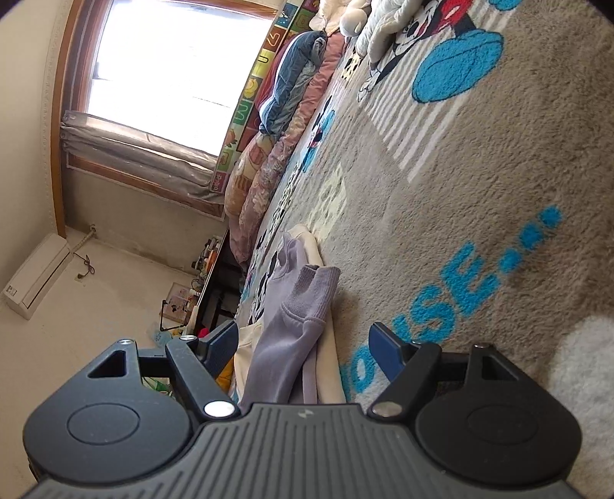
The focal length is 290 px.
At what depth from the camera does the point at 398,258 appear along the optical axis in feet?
0.56

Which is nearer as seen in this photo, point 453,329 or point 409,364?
point 409,364

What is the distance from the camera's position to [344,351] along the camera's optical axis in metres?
0.20

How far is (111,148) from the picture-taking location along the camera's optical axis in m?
1.65

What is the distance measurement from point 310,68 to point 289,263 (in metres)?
1.09

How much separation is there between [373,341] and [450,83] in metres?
0.19

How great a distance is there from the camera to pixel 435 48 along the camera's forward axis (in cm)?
19.4

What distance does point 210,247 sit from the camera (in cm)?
215.8

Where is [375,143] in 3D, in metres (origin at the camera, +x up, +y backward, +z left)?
(0.125, -0.286, -0.078)

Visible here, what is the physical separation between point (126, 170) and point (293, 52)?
1.52 metres

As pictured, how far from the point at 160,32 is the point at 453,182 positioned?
2.12 metres

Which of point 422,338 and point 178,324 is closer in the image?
point 422,338

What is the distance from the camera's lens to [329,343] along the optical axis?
210 mm

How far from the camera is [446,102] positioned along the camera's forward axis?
163 millimetres

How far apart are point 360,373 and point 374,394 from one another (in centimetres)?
2.5

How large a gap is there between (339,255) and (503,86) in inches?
8.24

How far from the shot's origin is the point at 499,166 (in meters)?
0.10

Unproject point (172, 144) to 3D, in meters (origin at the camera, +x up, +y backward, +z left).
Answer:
(0.787, -1.717, 0.902)

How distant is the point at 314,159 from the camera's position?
0.64 meters

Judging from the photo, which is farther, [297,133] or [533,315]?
[297,133]

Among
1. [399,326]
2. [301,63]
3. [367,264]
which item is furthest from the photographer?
[301,63]

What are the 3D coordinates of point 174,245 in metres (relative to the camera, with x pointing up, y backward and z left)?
(0.126, -2.380, 1.148)

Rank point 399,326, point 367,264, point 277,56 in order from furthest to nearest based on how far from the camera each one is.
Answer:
1. point 277,56
2. point 367,264
3. point 399,326
